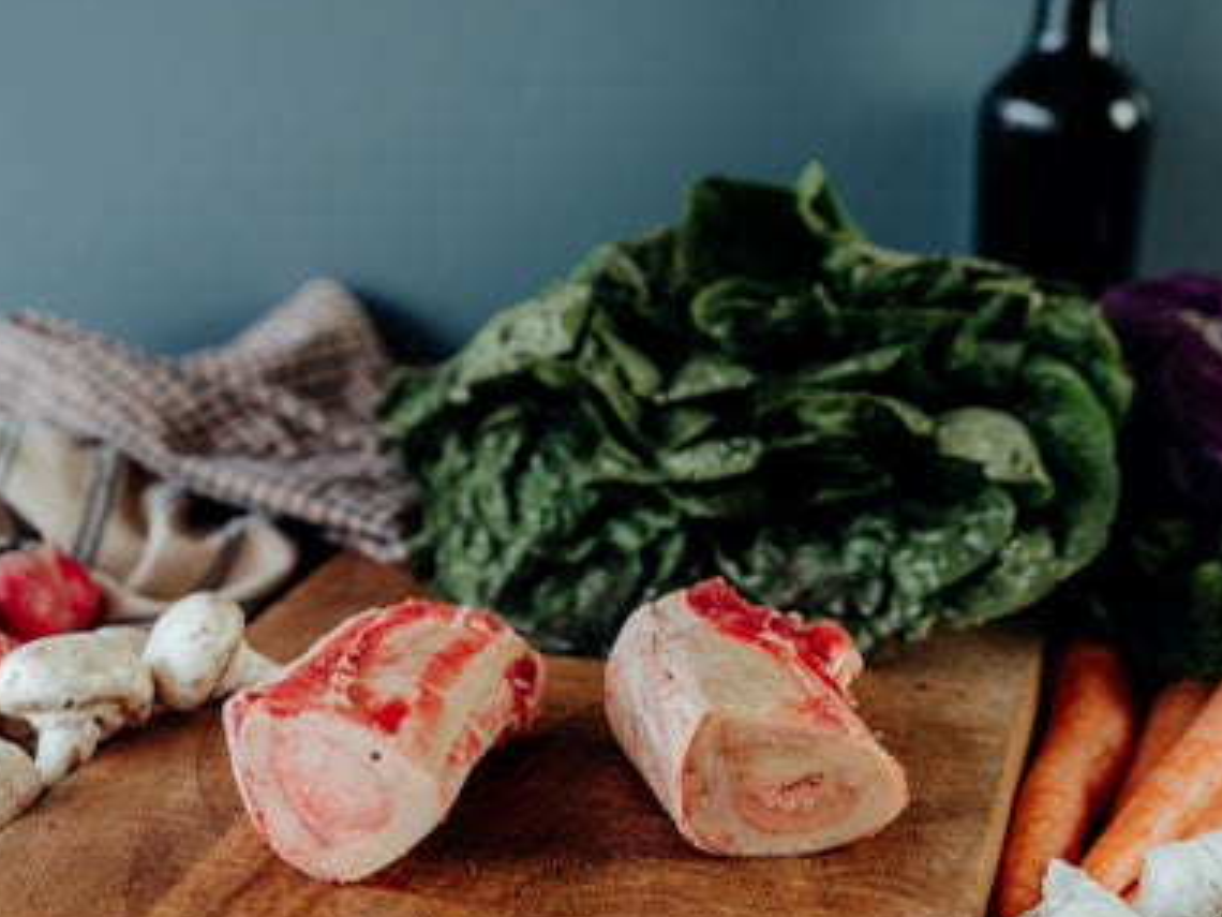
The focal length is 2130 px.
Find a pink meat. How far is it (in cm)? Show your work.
Location: (377, 731)
Edges: (255, 822), (516, 635)
Span in pixels = sqrt((516 - 255)**2 + (822 - 635)**2) = 321 px
Actual span ~ 8.5 cm
Depth = focal length * actual span / span in pixels = 2130 * 8.5 / 321 = 56.4 cm
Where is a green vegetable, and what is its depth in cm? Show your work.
Location: (766, 429)
Edges: (400, 448), (1127, 403)
Span in pixels = sqrt((1127 - 400)**2 + (448 - 403)**2) = 728 px
Actual span ~ 24.5 cm
Depth = focal length * actual span / span in pixels = 2130 * 24.5 / 728 = 71.7 cm
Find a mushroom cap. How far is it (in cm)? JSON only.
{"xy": [75, 674], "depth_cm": 63.0}
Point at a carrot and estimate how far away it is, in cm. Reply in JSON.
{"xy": [1066, 773], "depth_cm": 68.9}
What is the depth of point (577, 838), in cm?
58.4
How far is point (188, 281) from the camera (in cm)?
98.1
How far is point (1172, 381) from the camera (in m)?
0.777
